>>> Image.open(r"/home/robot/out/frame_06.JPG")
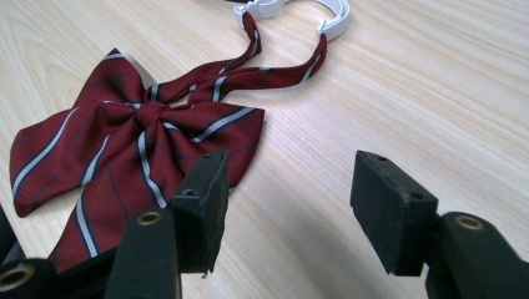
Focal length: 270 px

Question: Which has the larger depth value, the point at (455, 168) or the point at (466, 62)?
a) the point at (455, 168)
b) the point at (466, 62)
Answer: b

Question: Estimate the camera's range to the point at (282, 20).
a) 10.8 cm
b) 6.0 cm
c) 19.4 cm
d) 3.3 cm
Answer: c

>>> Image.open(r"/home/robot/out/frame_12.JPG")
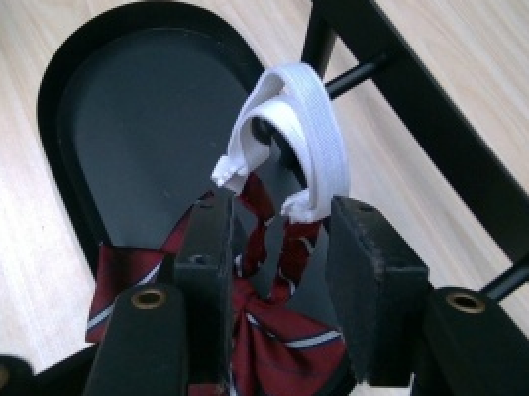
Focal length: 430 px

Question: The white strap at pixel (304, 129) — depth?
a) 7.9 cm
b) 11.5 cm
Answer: b

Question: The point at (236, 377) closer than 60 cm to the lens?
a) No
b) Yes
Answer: b

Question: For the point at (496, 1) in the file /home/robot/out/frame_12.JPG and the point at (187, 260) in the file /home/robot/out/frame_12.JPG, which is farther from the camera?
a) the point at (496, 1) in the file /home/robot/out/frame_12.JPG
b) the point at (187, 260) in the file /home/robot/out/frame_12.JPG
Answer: a

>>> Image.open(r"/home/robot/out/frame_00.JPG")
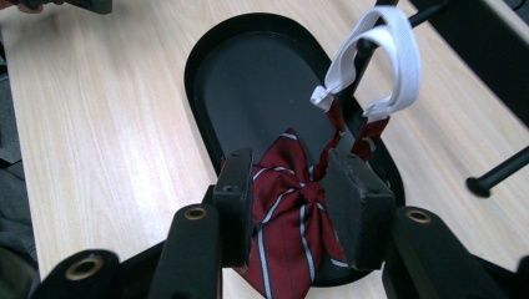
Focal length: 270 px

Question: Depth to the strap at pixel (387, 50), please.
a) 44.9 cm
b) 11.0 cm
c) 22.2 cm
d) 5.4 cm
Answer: b

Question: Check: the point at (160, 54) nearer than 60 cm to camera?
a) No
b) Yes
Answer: b

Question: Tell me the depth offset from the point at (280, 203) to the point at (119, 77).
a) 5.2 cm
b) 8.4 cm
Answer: b

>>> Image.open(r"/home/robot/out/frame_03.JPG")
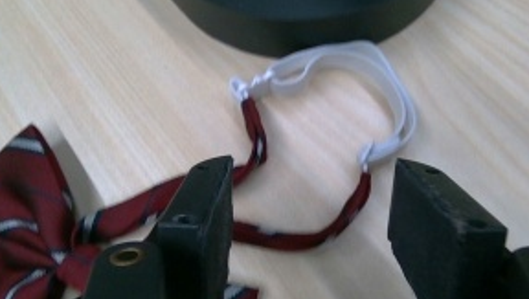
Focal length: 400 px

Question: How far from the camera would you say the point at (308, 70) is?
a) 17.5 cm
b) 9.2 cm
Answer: a

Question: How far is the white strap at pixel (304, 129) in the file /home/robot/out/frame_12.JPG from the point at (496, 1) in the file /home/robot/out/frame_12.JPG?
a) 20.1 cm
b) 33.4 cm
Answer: b

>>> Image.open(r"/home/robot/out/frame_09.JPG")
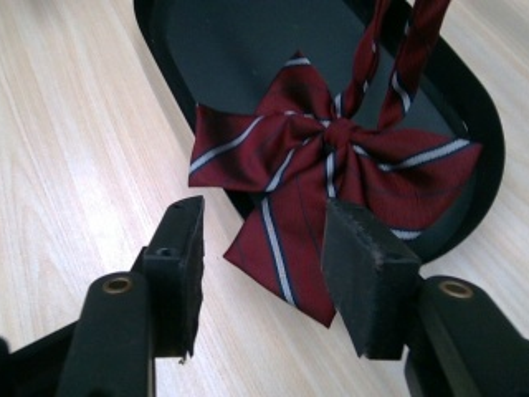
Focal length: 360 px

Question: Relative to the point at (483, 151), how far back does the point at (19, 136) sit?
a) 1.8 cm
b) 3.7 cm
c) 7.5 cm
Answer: b

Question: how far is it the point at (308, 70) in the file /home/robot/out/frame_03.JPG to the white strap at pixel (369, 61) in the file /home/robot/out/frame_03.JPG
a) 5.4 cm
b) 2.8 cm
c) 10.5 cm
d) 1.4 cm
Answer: b

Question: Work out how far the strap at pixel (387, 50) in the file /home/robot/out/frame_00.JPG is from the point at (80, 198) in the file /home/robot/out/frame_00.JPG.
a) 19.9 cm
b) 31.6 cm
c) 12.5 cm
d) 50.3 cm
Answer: b

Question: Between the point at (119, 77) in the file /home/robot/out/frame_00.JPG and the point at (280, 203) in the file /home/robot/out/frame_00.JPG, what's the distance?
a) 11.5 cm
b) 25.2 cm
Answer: b

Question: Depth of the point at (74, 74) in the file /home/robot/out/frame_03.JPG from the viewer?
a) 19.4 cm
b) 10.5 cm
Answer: a

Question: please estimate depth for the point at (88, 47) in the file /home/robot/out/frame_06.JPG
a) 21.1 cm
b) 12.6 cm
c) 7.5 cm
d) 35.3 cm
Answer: a

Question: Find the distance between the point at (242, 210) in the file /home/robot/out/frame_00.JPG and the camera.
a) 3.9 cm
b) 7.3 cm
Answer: b

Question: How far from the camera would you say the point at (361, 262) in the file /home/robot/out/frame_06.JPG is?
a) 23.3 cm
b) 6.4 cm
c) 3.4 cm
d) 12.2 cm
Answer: d

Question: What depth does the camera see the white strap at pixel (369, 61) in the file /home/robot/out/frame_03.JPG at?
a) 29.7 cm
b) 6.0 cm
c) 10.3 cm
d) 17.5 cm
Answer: d

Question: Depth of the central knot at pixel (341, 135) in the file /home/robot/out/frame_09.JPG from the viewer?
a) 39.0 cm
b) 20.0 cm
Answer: b

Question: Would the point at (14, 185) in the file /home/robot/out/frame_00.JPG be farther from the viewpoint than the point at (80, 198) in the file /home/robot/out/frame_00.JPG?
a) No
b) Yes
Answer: b

